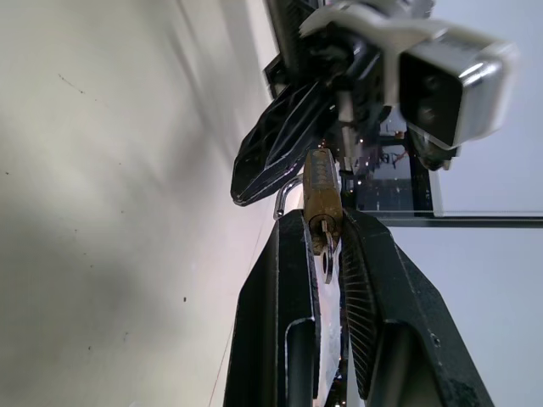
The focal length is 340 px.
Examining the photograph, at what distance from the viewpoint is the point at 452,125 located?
13.6 centimetres

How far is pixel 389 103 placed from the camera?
0.15 meters

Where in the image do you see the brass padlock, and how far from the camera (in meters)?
[321, 198], 0.097 meters

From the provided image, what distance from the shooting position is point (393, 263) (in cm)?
6.8

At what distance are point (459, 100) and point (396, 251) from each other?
86 mm

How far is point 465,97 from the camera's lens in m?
0.12

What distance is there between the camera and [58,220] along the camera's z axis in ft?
0.40

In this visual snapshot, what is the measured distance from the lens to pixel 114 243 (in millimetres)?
145

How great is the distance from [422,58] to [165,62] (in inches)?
5.16

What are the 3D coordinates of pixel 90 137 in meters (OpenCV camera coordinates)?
(-0.072, -0.027, 0.136)

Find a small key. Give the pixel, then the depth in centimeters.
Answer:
(326, 260), 9.6 centimeters

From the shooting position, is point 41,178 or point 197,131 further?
point 197,131

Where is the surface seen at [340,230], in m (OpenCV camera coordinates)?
(0.020, 0.007, 0.092)

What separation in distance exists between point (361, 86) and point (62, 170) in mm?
126

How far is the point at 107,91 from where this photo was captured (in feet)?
0.47

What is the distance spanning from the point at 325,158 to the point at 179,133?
0.11 meters

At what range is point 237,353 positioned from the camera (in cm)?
5.9

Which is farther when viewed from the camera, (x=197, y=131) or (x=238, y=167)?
(x=197, y=131)
